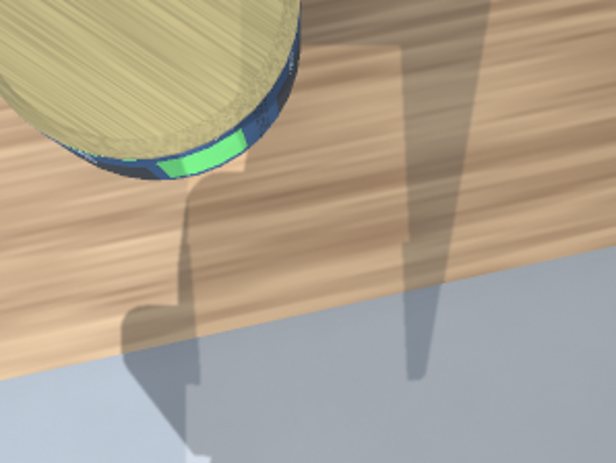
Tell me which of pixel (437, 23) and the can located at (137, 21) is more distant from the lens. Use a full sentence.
When pixel (437, 23) and the can located at (137, 21) are compared by camera distance, the farther is pixel (437, 23).
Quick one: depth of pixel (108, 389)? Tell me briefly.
Pixel (108, 389) appears at a camera distance of 17.9 cm.
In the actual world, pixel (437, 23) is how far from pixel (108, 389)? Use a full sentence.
The real-world distance between pixel (437, 23) and pixel (108, 389) is approximately 15.2 cm.
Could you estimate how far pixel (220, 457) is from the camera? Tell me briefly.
Looking through the camera, pixel (220, 457) is about 17.6 cm away.
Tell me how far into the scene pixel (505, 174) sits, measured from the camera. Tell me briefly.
The range from the camera to pixel (505, 174) is 18.6 cm.
